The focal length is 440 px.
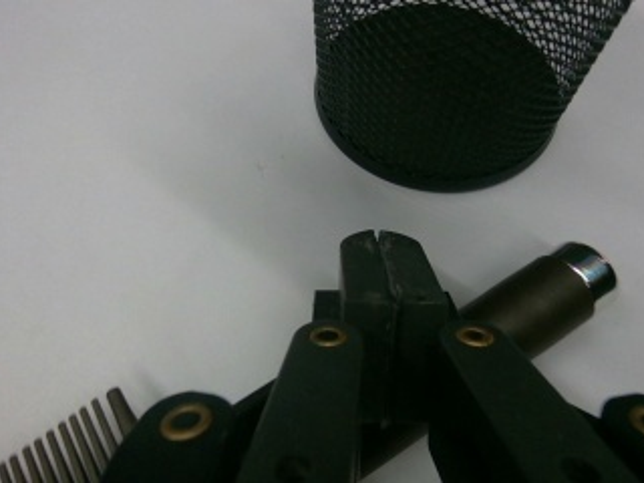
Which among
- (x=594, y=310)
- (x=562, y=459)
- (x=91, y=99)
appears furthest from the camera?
(x=91, y=99)

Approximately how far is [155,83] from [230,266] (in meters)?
0.080

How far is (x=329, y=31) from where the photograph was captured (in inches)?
4.33

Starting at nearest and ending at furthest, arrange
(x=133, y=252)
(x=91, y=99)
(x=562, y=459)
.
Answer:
(x=562, y=459) < (x=133, y=252) < (x=91, y=99)

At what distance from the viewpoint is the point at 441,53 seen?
0.091 m

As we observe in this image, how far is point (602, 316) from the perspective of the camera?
114 mm

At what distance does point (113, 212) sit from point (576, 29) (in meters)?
0.130

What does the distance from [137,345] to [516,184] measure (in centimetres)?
11.9

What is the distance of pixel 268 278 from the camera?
0.123 m

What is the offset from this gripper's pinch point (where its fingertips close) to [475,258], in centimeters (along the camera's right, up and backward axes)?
(3.1, 0.1, -1.2)

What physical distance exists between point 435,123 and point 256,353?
0.075 metres

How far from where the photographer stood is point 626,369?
0.108m

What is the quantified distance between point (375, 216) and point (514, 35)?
6.1 centimetres

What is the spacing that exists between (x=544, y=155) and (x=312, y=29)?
98mm

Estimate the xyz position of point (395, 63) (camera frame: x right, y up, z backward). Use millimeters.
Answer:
(17, 41, -99)

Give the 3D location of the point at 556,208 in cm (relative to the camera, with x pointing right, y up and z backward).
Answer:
(7.1, 1.0, -13.0)

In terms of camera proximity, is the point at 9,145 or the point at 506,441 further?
the point at 9,145

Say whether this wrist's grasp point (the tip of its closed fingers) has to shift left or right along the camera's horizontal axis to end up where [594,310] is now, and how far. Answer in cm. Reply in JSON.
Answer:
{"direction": "right", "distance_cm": 5.4}

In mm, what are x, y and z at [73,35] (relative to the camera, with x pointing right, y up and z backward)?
(-96, 80, -172)

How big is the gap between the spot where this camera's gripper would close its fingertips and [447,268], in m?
0.025

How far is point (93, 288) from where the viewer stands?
0.124m

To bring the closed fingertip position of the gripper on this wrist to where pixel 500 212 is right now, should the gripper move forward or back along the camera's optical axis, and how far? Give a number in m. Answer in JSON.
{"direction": "forward", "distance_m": 0.018}

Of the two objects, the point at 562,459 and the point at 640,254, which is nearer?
the point at 562,459

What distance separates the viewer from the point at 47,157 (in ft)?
0.477

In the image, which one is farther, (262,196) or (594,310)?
(262,196)

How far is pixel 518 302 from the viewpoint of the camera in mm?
94

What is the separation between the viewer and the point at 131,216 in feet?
0.440
